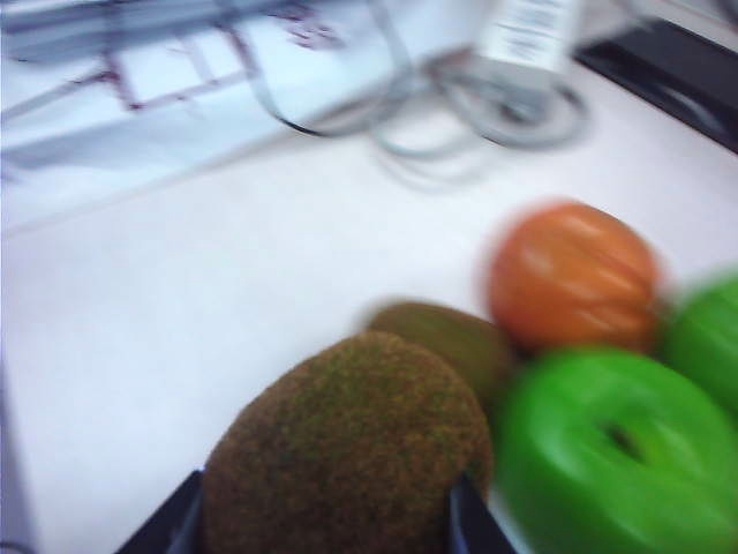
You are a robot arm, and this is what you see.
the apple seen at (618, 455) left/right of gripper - right
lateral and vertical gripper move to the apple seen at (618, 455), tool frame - 81 millimeters to the right / 48 millimeters down
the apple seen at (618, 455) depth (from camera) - 159 millimeters
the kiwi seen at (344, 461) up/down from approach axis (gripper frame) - 7 millimeters up
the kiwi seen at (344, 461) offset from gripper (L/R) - 3 millimeters to the right
